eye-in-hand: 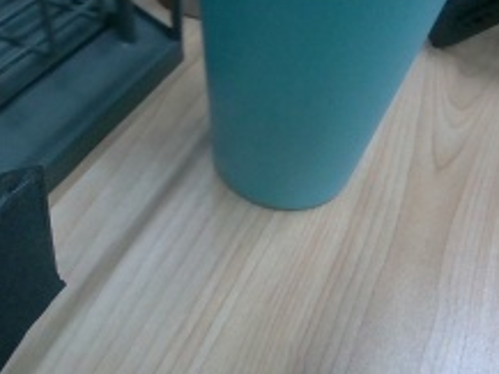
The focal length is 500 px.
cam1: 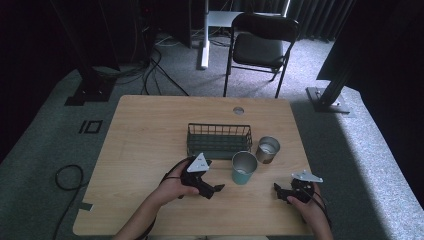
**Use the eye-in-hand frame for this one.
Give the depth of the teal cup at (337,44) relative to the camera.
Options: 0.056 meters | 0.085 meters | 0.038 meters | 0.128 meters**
0.128 meters

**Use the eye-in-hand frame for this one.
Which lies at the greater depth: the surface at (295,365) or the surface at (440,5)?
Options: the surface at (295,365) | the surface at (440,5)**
the surface at (295,365)

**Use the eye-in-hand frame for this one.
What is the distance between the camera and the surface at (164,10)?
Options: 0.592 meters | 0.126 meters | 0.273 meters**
0.273 meters

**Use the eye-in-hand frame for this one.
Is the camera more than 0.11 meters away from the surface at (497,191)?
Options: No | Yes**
Yes

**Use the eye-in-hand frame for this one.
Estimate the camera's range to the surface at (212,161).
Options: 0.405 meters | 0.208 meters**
0.208 meters

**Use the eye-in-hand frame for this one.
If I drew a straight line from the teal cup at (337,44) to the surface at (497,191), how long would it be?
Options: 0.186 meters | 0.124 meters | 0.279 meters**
0.124 meters

